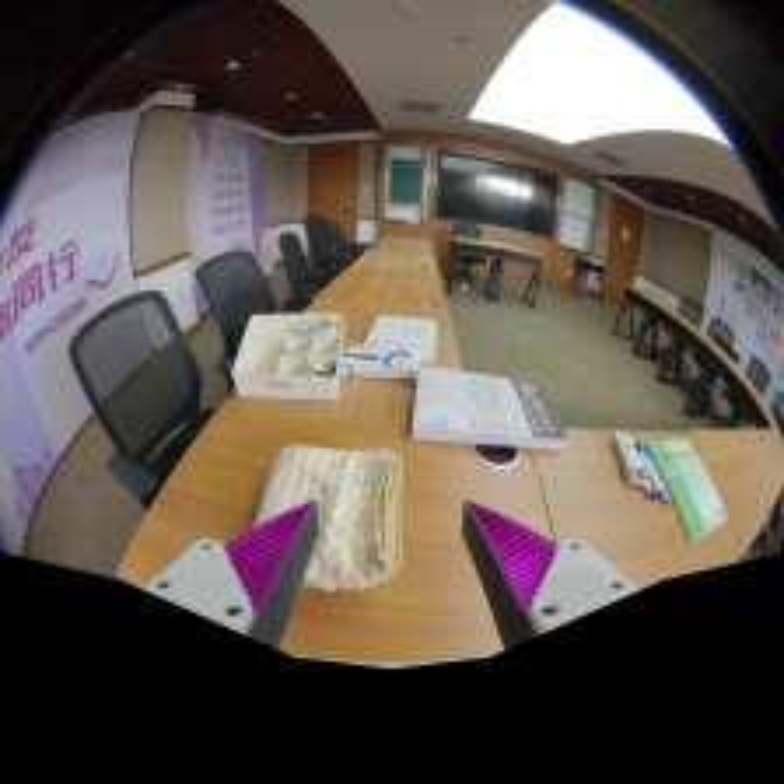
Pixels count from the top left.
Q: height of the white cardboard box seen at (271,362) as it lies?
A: 4.1 in
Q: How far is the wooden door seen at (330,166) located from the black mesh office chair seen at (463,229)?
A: 107.4 in
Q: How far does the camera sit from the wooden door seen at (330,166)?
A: 172.6 in
